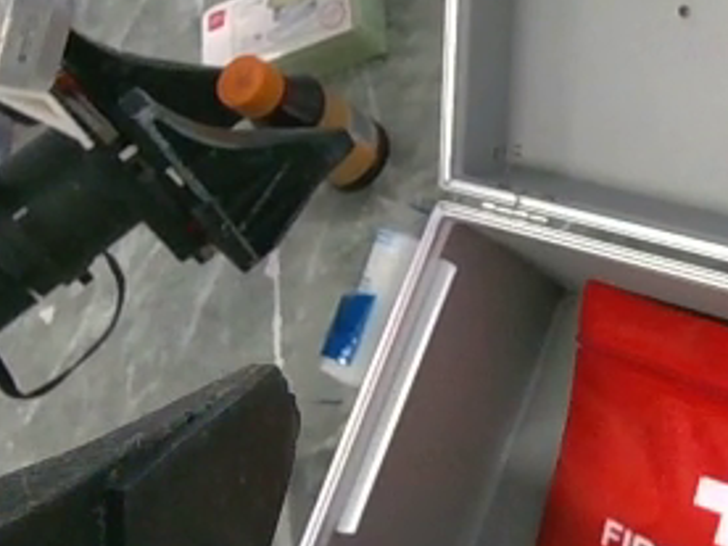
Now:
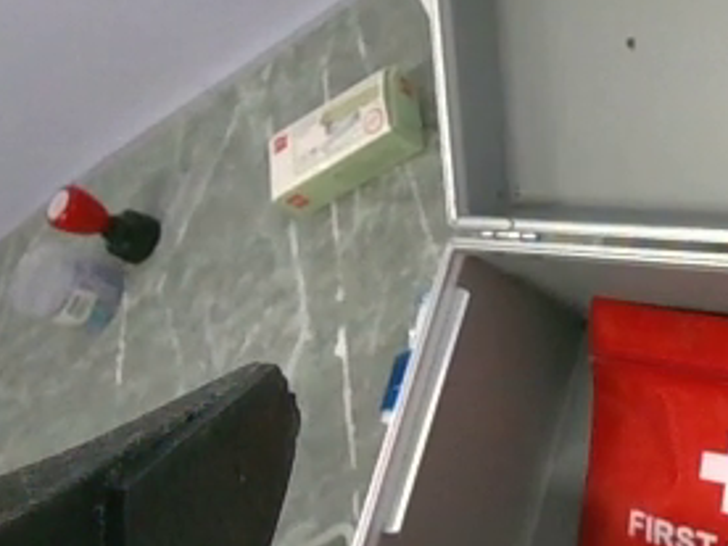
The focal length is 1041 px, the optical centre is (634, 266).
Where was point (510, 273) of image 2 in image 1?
[499, 242]
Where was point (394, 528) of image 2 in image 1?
[348, 528]
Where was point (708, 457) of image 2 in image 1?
[705, 482]
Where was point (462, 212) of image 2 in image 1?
[457, 173]
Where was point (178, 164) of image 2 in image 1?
[84, 15]
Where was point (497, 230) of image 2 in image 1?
[500, 204]
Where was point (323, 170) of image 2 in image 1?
[266, 60]
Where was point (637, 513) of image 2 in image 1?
[613, 523]
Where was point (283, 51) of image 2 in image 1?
out of view
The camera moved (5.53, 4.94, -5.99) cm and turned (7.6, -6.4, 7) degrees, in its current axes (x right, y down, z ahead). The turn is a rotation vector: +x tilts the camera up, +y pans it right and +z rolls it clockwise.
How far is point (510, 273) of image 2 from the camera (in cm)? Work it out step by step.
Same point in image 1: (499, 242)
Lens distortion: small
With the camera's turn undone = (499, 242) rotated by (-7.6, 6.4, -7) degrees = (622, 390)
Disparity in y = 390 - 273 = 117 px
Pixels from centre = 390 - 266 = 124 px
Depth = (focal length * move down - pixels from centre * move ahead) / disparity = (1041 * 4.94 - 124 * (-5.99)) / 117 = (5142.54 - (-742.76)) / 117 = 5885.3 / 117 = 50.3 cm
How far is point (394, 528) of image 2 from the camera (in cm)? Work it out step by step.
Same point in image 1: (348, 528)
Lens distortion: small
With the camera's turn undone = (348, 528) rotated by (-7.6, 6.4, -7) degrees = (503, 700)
Disparity in y = 700 - 528 = 172 px
Pixels from centre = 700 - 266 = 434 px
Depth = (focal length * move down - pixels from centre * move ahead) / disparity = (1041 * 4.94 - 434 * (-5.99)) / 172 = (5142.54 - (-2599.66)) / 172 = 7742.2 / 172 = 45.0 cm
